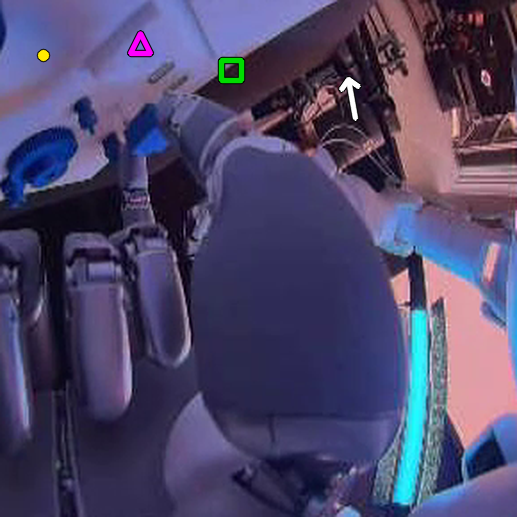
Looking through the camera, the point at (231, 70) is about 25.0 cm away.
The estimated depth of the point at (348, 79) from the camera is 57.6 cm.
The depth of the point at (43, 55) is 6.2 cm.
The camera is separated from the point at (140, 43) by 9.9 cm.
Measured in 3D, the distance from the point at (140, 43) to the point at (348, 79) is 64.3 cm.
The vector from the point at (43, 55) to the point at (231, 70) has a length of 22.7 cm.
